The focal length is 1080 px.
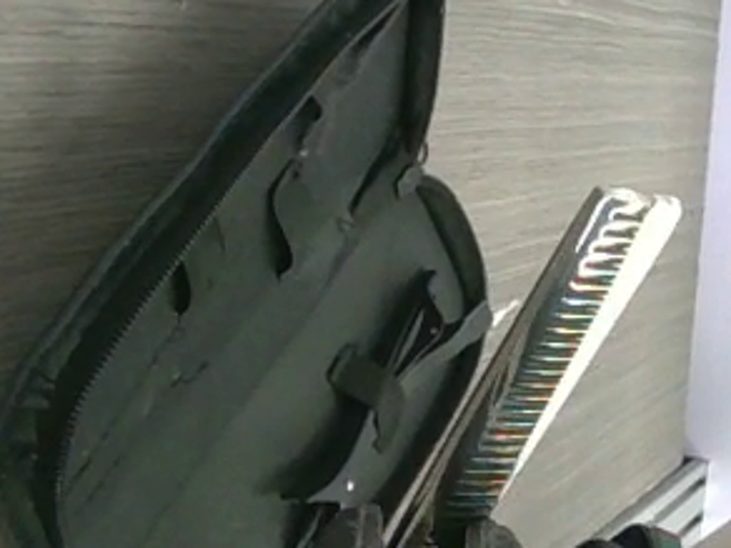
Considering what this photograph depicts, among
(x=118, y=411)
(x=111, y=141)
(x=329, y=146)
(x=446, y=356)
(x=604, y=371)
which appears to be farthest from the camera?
(x=604, y=371)

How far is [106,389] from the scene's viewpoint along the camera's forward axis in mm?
267

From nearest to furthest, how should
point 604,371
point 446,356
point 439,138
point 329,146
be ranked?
point 329,146
point 446,356
point 439,138
point 604,371

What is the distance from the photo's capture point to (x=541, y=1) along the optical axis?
1.625 feet

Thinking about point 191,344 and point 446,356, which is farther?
point 446,356

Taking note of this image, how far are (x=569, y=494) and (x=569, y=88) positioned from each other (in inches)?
8.65

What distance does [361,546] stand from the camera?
125 millimetres

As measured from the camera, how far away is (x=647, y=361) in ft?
2.20

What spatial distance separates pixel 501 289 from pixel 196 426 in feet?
0.69

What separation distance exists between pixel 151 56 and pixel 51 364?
0.11 metres

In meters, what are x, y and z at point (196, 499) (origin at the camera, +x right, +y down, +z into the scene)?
(-0.051, 0.068, 0.325)

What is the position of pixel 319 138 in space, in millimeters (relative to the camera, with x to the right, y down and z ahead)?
(-14, -40, 339)

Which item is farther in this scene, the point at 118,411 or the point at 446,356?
the point at 446,356

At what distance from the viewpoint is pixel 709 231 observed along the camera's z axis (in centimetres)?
75.1

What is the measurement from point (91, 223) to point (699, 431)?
585mm

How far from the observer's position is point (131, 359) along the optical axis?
0.27 meters

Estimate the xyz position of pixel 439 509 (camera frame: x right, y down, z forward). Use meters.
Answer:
(0.010, 0.032, 0.143)

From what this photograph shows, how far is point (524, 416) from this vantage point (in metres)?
0.14

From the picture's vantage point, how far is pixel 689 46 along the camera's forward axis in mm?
661

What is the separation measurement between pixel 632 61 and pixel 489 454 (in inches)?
19.25

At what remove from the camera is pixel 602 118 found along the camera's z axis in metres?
0.57

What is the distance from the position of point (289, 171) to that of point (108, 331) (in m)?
0.10
